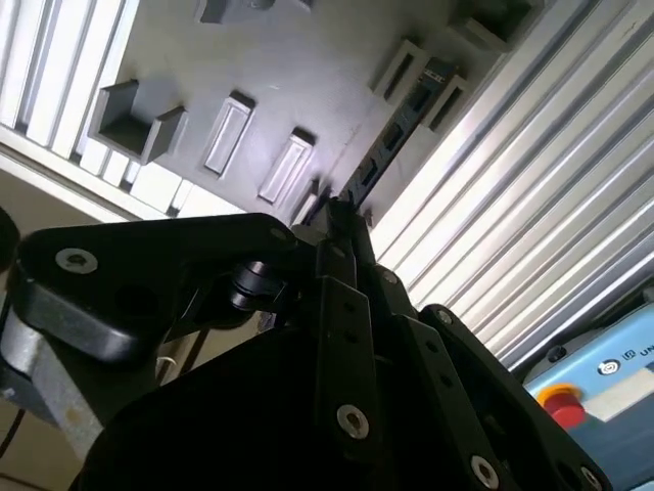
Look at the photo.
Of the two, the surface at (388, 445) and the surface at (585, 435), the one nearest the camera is the surface at (388, 445).
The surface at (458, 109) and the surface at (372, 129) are 57 mm apart.
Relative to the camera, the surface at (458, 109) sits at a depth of 250 mm.
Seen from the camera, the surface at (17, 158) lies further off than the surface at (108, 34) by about 47 mm.
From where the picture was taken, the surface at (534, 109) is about 272 mm away.
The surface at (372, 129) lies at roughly 275 mm from the camera.
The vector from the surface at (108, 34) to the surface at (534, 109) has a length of 287 mm.
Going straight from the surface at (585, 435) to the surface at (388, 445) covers 411 mm.
